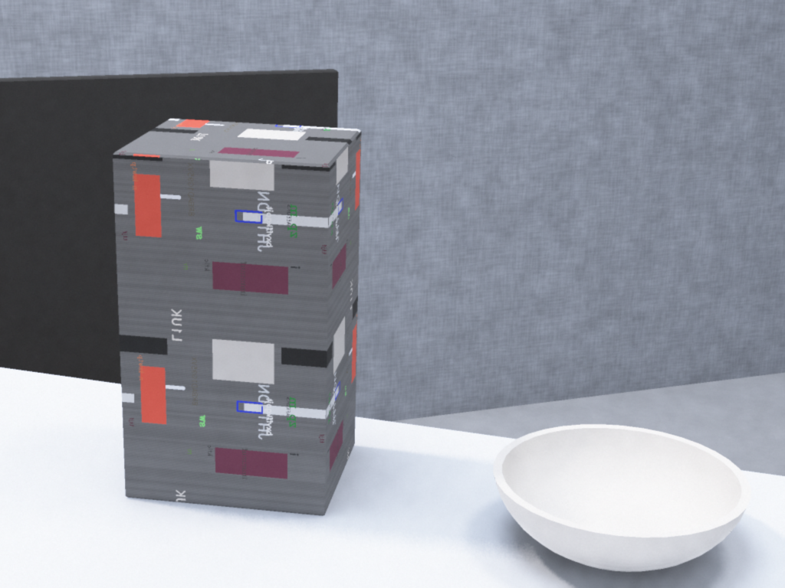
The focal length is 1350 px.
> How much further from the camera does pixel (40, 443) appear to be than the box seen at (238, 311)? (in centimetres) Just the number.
6.9
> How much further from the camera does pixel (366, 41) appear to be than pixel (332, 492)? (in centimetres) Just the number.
250.0
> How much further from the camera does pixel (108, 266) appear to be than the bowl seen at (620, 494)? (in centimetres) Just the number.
37.4
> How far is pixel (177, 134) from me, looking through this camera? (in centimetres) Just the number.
46.4
